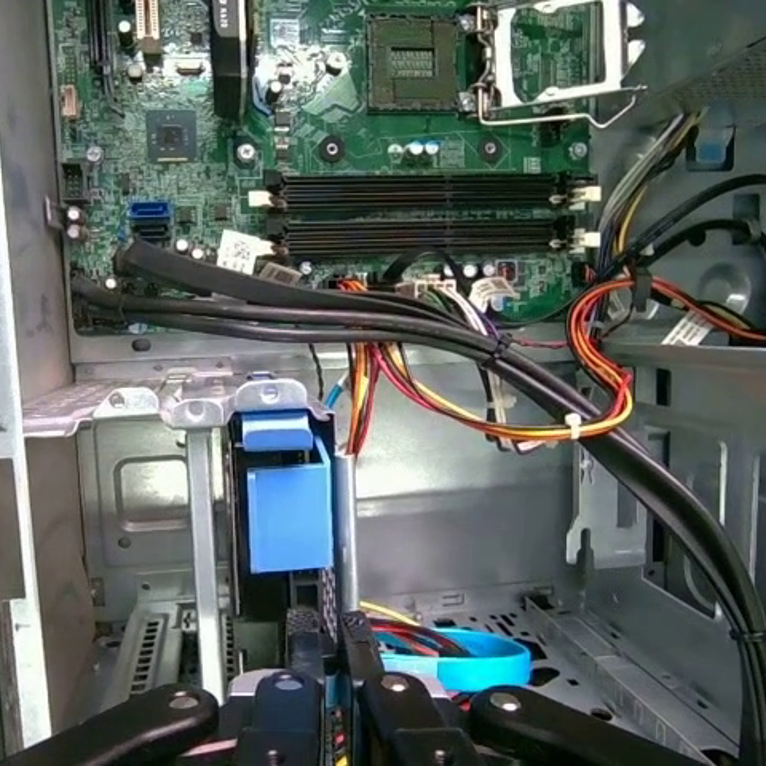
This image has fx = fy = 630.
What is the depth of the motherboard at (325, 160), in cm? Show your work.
Real span ≈ 24.4 cm
Endpoints: (59, 160), (588, 160)
Span in the image = 588 − 59 = 529 px
Distance = focal length × real span / span in the image = 630 × 24.4 / 529 = 29.1 cm
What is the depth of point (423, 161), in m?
0.29
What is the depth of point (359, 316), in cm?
22.7
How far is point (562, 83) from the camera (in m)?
0.29
